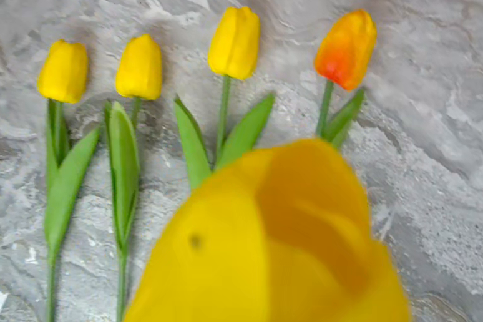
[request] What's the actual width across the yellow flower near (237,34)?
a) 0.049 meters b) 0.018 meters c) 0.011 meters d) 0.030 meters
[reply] d
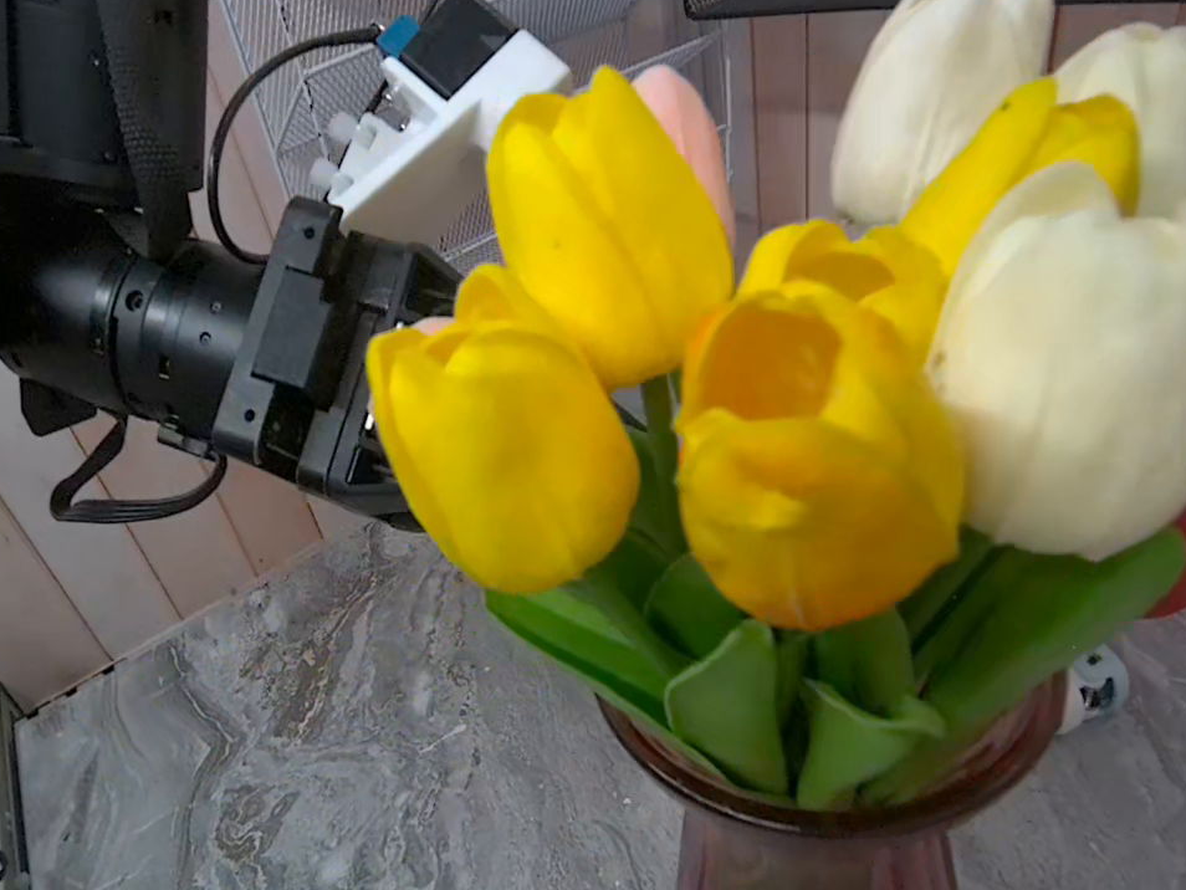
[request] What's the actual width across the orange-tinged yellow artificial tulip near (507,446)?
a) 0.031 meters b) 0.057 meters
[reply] a
